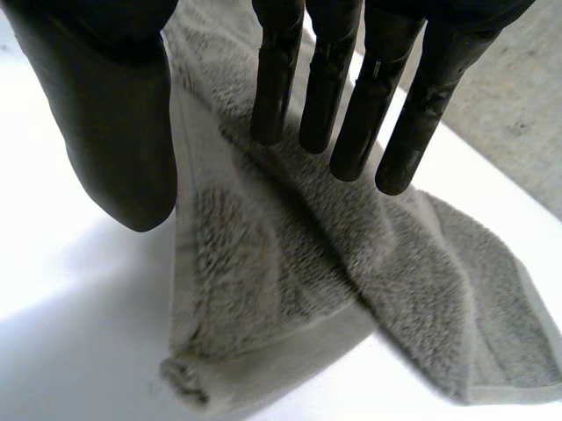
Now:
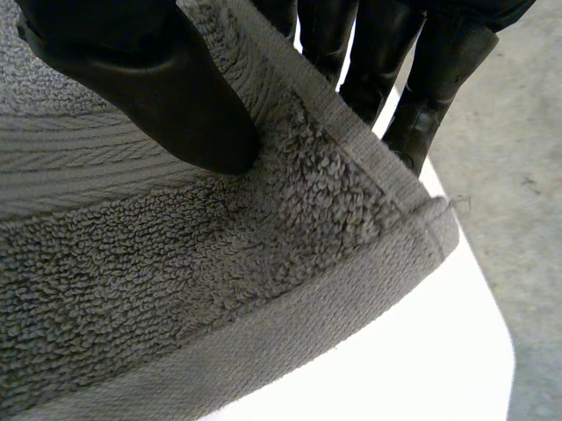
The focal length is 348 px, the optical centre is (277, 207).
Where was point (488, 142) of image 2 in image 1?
out of view
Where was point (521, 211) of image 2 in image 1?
out of view
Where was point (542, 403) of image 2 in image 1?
out of view
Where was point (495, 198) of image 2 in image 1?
out of view
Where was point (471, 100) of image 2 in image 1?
[557, 145]
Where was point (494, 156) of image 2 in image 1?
out of view
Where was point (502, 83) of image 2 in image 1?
out of view
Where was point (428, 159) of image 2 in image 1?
[536, 202]
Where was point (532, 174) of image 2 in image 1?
out of view
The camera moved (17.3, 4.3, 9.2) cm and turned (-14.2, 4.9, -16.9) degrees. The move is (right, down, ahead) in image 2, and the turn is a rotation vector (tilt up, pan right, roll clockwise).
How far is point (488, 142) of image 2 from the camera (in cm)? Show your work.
In image 1: out of view, so can't triangulate
Estimated depth ≈ 49.5 cm
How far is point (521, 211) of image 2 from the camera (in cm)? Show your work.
In image 1: out of view, so can't triangulate
Estimated depth ≈ 49.0 cm
